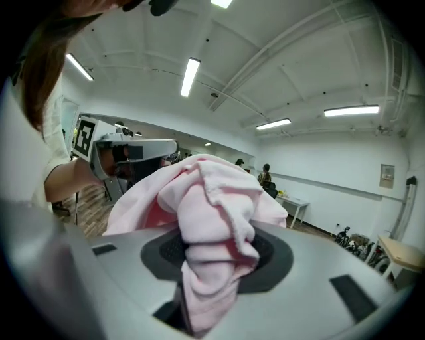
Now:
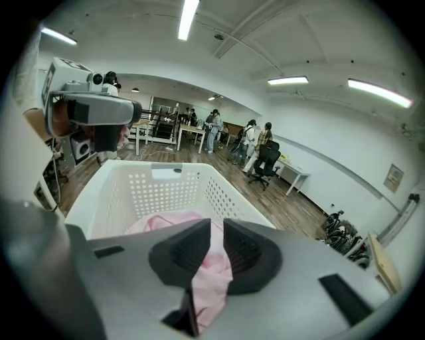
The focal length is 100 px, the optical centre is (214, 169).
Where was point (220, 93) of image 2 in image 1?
[213, 141]
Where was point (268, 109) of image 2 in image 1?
[259, 150]
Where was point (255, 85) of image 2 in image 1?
[246, 131]
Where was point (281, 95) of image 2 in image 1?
[269, 136]
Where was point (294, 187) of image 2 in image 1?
[297, 218]
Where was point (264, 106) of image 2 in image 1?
[255, 148]
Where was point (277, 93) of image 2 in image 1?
[265, 135]
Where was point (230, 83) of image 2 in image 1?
[224, 132]
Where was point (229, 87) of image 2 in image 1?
[223, 135]
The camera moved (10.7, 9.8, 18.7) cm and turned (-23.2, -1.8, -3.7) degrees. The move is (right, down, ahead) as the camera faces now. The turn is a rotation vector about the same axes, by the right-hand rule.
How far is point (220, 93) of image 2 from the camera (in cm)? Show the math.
Match in image 1: (213, 141)
Lens distortion: too large to triangulate
Depth by eye ≈ 324.5 cm
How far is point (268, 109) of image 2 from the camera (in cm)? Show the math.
Match in image 1: (259, 150)
Lens distortion: too large to triangulate
Depth by eye ≈ 407.3 cm
